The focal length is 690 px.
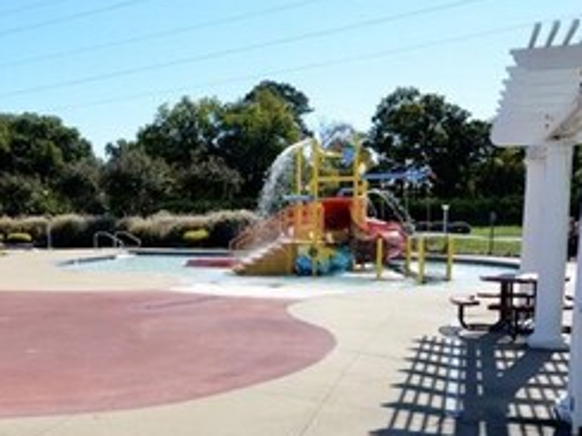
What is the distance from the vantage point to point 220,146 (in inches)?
2007

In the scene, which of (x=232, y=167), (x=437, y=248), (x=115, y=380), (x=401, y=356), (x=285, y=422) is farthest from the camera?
(x=232, y=167)

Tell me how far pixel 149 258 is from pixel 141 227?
4929 millimetres

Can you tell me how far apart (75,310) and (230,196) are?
1320 inches

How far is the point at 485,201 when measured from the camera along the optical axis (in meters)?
42.6

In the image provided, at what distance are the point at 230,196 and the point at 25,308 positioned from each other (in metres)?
33.3

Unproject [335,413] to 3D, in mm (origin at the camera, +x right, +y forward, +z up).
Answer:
(367, 5946, -1708)

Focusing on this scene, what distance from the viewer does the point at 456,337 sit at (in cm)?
968

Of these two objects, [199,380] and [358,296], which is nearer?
[199,380]

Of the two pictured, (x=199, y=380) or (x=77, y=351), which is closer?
(x=199, y=380)

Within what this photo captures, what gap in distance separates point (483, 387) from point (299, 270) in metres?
13.0

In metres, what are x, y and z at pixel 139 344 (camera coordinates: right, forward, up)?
(-2.03, 8.94, -1.69)

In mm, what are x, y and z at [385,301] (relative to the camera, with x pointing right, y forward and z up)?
(1724, 13363, -1630)

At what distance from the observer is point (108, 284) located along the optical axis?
15788 mm

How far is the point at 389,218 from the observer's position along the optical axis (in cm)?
3360

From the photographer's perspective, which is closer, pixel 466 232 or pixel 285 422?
pixel 285 422

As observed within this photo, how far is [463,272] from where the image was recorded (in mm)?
20809

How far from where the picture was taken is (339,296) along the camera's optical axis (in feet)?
46.2

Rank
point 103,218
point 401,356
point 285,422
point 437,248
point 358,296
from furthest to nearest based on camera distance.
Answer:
point 103,218, point 437,248, point 358,296, point 401,356, point 285,422

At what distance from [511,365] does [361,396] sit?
2344 millimetres

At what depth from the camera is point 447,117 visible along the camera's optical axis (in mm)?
50965

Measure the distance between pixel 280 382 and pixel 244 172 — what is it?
42.4 meters

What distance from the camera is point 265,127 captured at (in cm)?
4925
